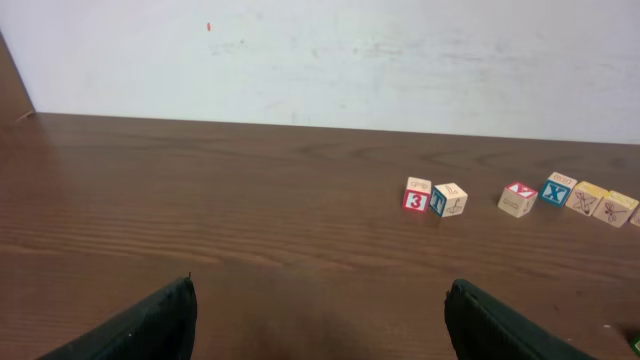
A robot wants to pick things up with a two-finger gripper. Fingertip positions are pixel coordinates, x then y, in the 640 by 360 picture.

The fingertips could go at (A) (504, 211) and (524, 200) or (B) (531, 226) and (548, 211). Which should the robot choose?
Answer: A

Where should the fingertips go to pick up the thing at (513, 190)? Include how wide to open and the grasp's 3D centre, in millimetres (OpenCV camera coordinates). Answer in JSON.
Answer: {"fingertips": [[487, 206], [540, 204]], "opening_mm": 74, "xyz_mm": [246, 32, 413]}

